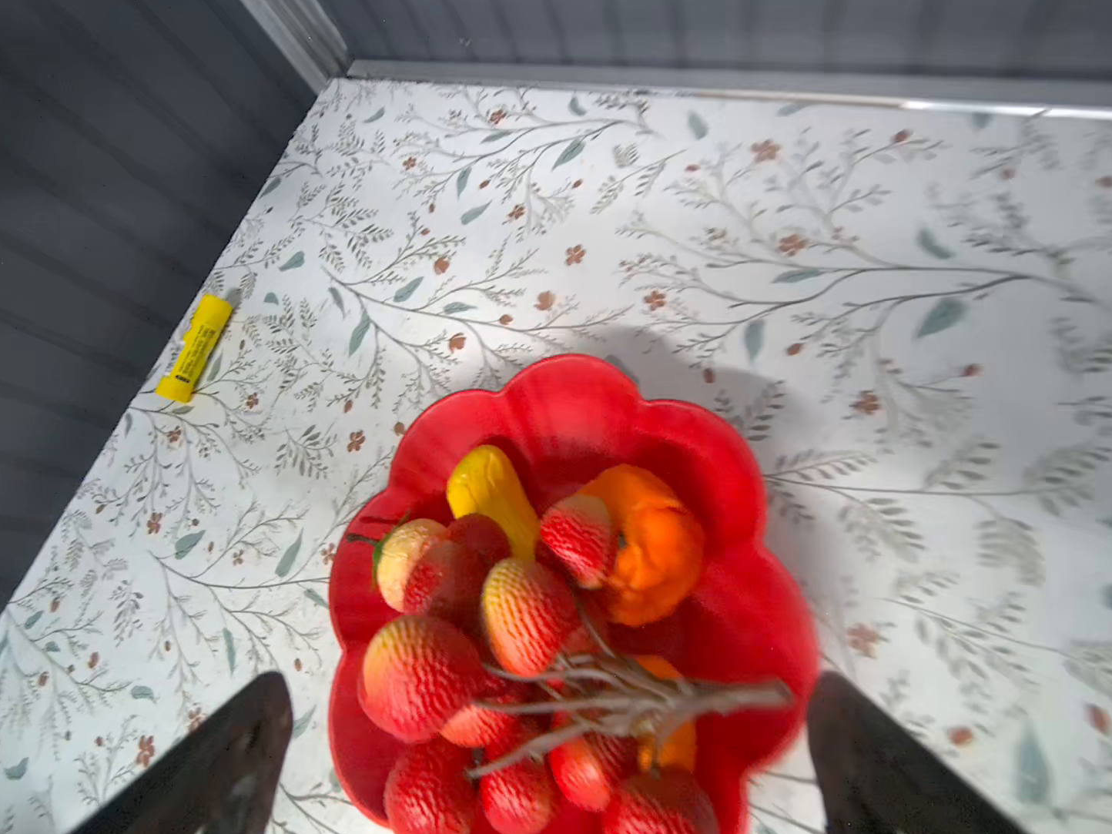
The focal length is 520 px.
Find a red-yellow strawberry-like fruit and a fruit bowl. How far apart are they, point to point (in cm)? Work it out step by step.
Red-yellow strawberry-like fruit: at (420, 663), depth ≈ 17.6 cm
Fruit bowl: at (570, 420), depth ≈ 30.7 cm
Difference across the image ≈ 9.2 cm
Depth difference = 30.7 - 17.6 = 13.1 cm
Total distance = √(difference across the image² + depth difference²) = √(9.2² + 13.1²) = 16.0 cm
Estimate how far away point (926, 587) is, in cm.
24.7
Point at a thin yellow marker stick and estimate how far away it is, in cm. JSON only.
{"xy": [210, 316], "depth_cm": 48.5}
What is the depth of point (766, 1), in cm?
36.5
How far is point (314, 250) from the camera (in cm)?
49.4
